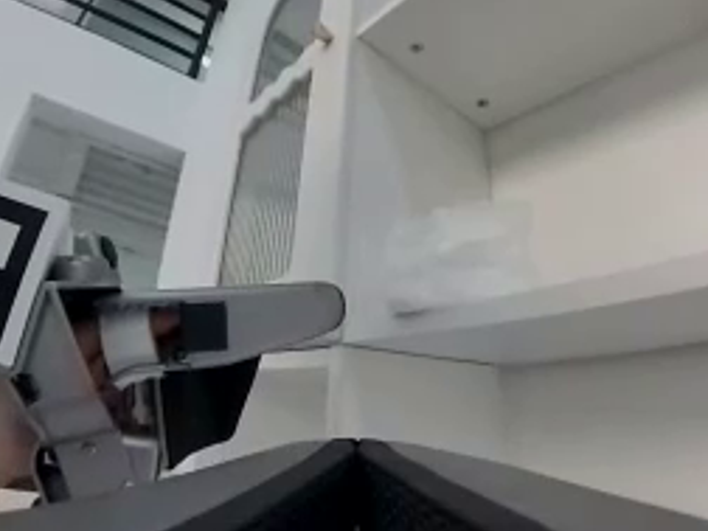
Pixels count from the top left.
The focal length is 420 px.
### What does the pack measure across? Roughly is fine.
6 centimeters

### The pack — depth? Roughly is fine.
25 centimeters

